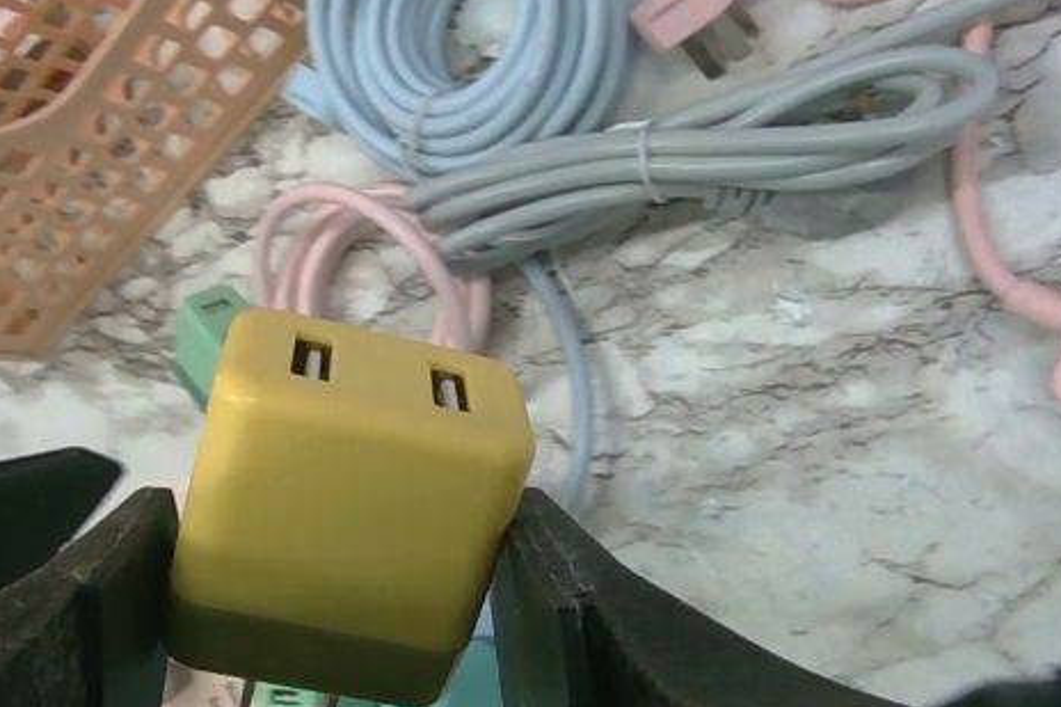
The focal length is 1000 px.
**If the yellow adapter gets towed away from the middle of the image, which side goes last, left or right?**
Right

**After a horizontal flip (left swapped with right), which half of the image would the yellow adapter be in, left or right?**
Right

